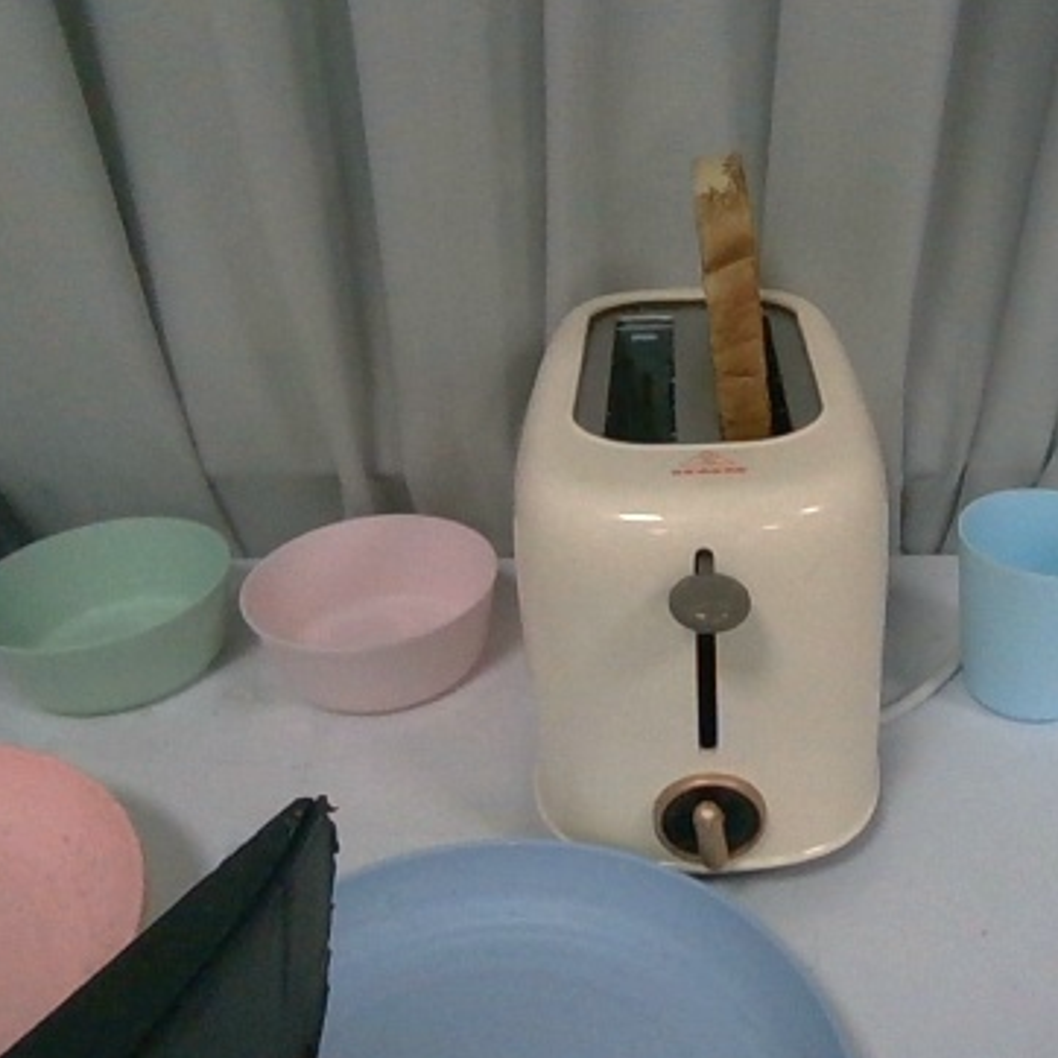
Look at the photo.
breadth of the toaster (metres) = 0.12
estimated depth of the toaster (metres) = 0.36
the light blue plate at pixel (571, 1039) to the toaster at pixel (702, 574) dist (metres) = 0.16
